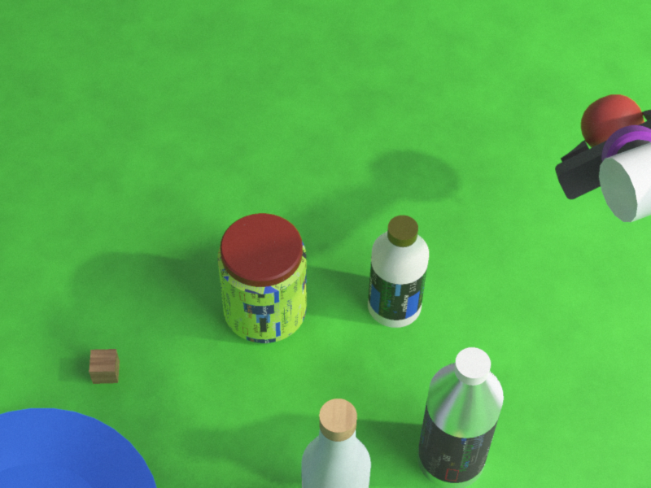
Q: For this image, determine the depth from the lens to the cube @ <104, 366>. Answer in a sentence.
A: The cube @ <104, 366> sits about 4.0 ft away.
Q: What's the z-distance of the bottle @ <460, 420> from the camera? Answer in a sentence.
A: That's 3.5 ft.
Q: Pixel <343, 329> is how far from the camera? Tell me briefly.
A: Approximately 4.2 ft.
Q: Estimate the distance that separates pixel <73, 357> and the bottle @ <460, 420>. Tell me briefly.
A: About 1.4 ft, straight-line.
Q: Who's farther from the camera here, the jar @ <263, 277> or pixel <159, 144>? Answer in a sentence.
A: Pixel <159, 144> is further.
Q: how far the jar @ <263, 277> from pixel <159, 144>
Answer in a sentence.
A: I get 1.1 ft.
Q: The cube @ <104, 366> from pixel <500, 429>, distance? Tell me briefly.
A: Roughly 1.3 ft in a straight line.
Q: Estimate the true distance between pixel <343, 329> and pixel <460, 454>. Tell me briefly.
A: 0.7 ft
